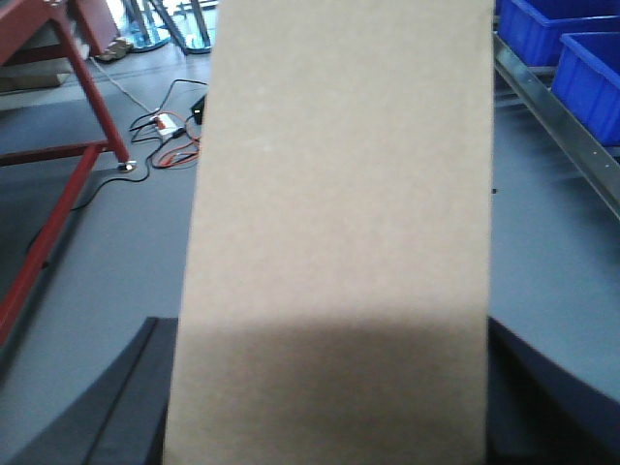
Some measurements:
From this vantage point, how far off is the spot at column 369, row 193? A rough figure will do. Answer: Somewhere near 8 cm.
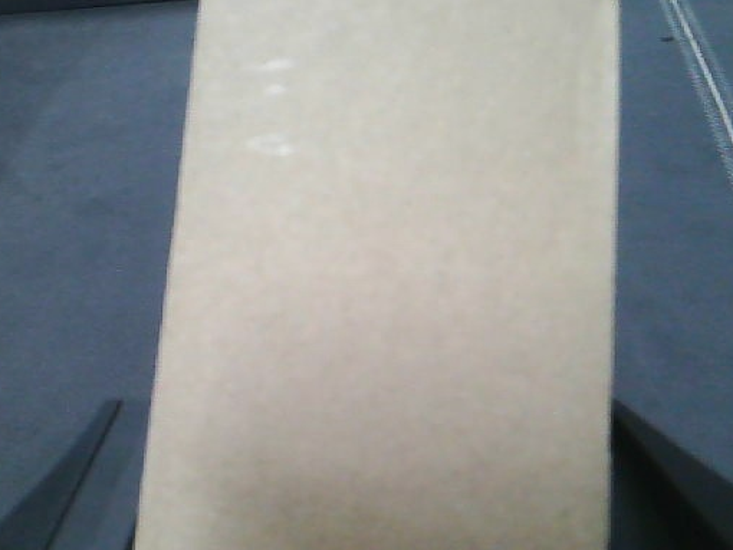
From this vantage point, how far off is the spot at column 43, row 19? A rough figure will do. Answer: Somewhere near 107 cm.
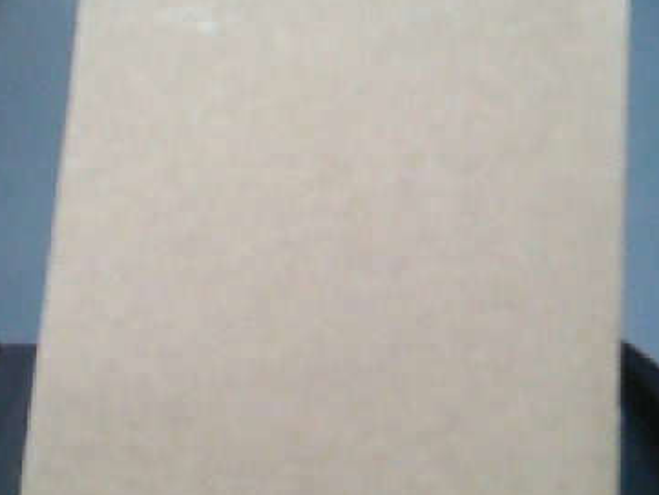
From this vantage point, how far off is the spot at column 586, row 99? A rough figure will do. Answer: Somewhere near 8 cm.
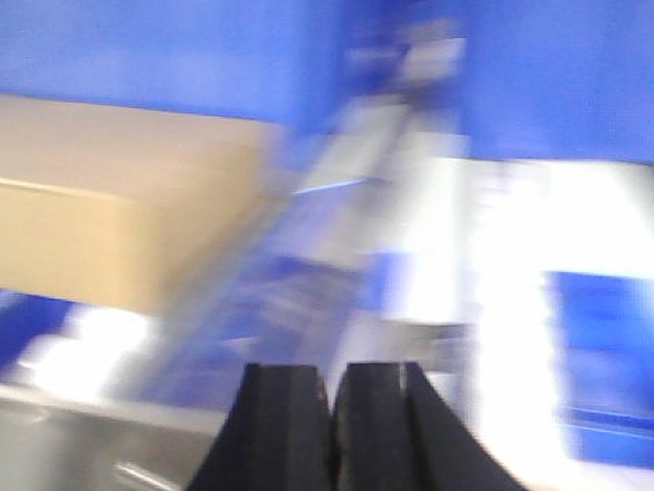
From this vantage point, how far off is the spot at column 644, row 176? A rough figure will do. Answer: Somewhere near 53 cm.
